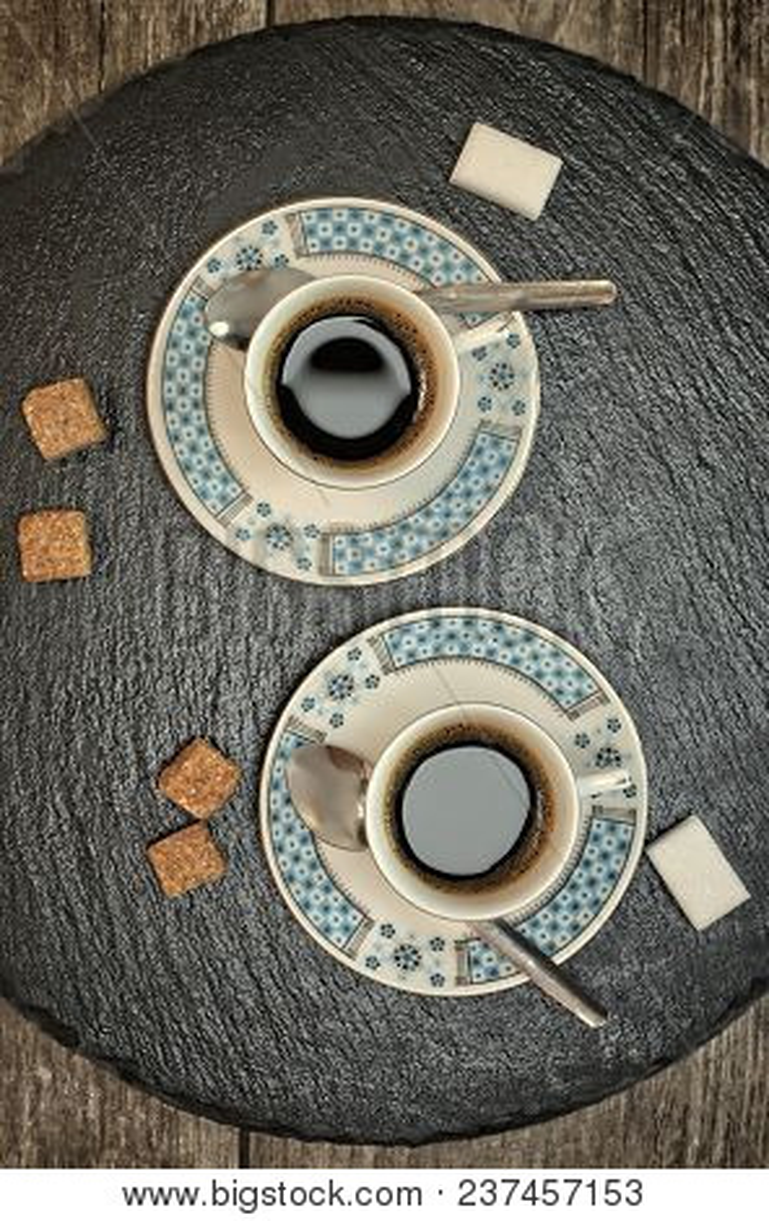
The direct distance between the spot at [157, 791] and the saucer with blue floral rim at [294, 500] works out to 10 centimetres.
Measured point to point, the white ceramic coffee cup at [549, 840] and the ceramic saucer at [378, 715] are 7 centimetres apart.
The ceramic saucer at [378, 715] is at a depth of 85 centimetres.
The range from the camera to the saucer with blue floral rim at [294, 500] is 85 centimetres.
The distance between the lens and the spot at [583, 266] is 86 centimetres.
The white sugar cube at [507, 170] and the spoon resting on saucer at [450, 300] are 5 centimetres apart.
